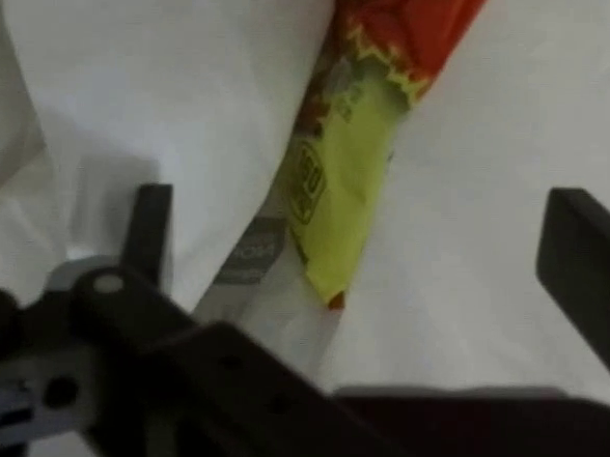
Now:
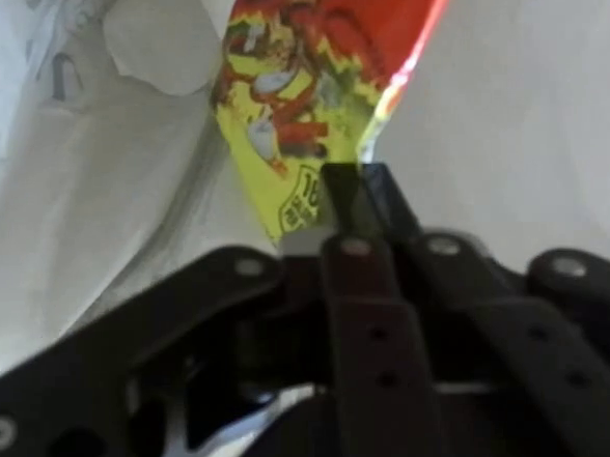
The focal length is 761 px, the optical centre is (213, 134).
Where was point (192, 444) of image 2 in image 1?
on the gripper
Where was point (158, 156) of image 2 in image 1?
out of view
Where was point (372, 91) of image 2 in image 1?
moved
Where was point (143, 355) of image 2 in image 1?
on the gripper
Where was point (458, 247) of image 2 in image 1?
on the gripper
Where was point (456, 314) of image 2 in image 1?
on the gripper
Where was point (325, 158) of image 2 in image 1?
moved
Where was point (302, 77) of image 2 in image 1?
moved
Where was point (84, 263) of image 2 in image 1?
out of view
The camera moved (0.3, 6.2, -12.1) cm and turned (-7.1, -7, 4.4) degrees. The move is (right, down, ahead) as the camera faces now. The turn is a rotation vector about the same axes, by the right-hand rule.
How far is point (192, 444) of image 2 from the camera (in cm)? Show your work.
In image 1: it moves with the camera, so can't triangulate
Depth by eye ≈ 11.1 cm
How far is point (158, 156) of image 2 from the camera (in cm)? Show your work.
In image 1: out of view, so can't triangulate
Depth by eye ≈ 27.1 cm
